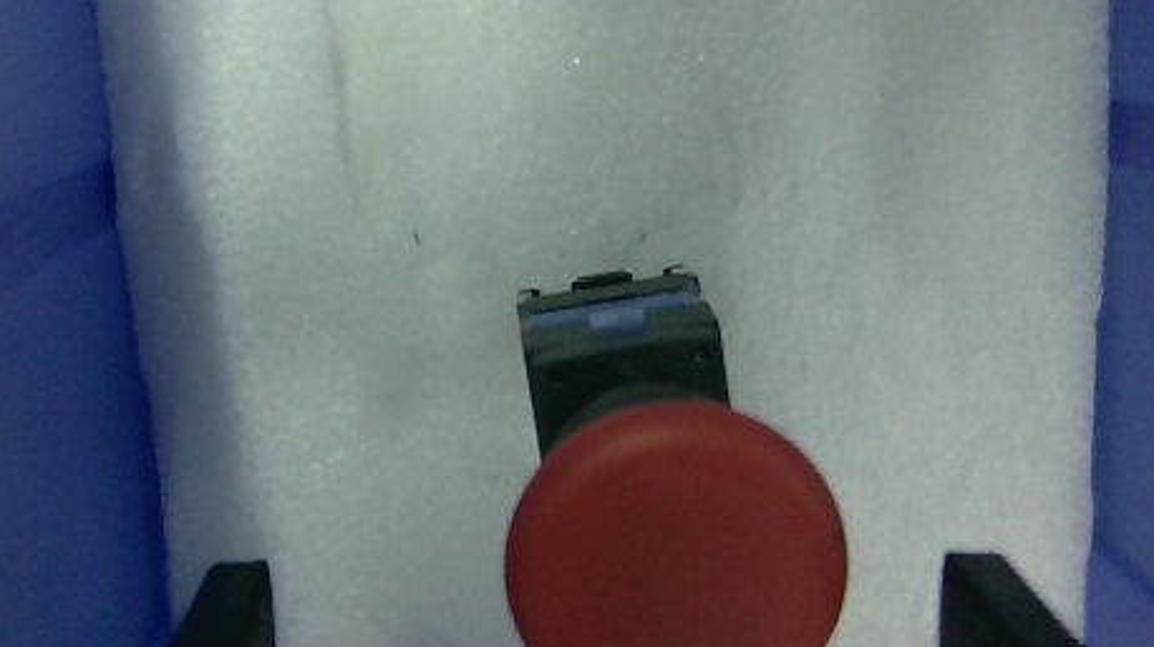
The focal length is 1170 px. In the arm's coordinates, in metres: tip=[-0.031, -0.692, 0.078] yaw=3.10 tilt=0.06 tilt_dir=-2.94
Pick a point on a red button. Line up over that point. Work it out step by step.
Red button: pixel (679, 557)
Going straight down, the gripper lands at: (598, 596)
Gap right in the image ≈ 0.005 m
Gap up in the image ≈ 0.019 m
Image right, in the arm's axes = (cos(yaw), sin(yaw)) = (cos(3.10), sin(3.10)) = (-0.999, 0.042)
Image up, in the arm's axes = (-sin(yaw), cos(yaw)) = (-0.042, -0.999)
Move = gap right × image right + gap up × image up = 0.005 × (-0.999, 0.042) + 0.019 × (-0.042, -0.999) = (-0.006, -0.019) m
Target = tip + move = (-0.031, -0.692) + (-0.006, -0.019) = (-0.037, -0.711) m
Length of the move = √((-0.006)² + (-0.019)²) = 0.01992 m
Already lined up (within 0.02 m)? 0.01992 < 0.02, so yes
